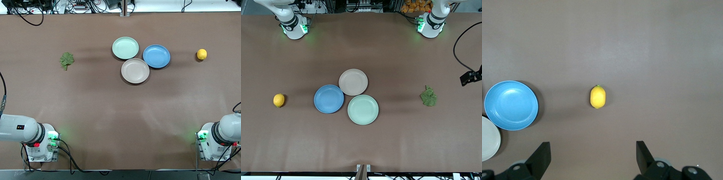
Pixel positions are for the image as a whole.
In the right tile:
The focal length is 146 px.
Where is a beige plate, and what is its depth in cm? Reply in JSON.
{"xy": [489, 138], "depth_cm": 57.7}
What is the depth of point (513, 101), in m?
0.569
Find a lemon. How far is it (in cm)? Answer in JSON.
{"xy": [598, 97], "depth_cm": 54.0}
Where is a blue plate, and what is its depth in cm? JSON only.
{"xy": [511, 105], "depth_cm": 57.0}
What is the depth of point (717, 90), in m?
0.633
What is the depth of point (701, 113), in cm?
64.3
